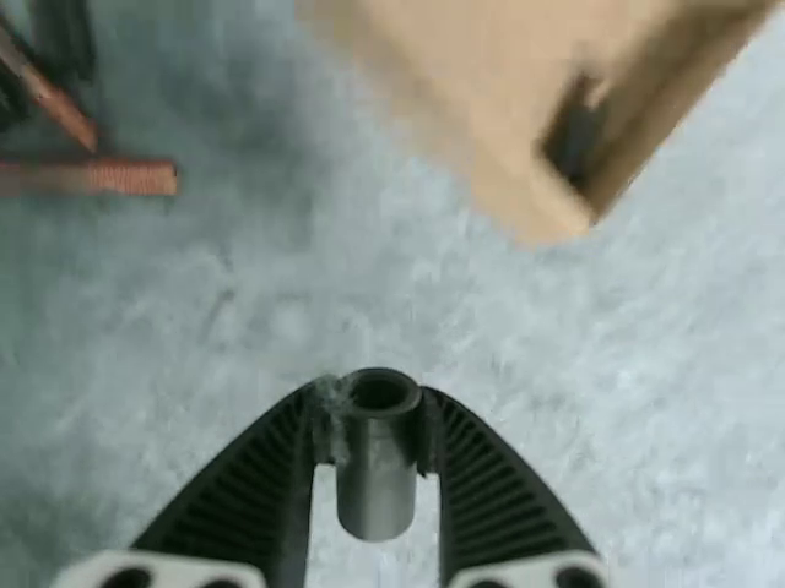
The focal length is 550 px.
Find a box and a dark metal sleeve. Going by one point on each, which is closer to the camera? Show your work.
Box: at (546, 98), depth ≈ 28.0 cm
Dark metal sleeve: at (377, 474), depth ≈ 11.8 cm
Comparison: 11.8 < 28.0
Closer: dark metal sleeve
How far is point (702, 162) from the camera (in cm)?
30.7
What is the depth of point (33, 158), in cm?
21.5
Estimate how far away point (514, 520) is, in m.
0.088
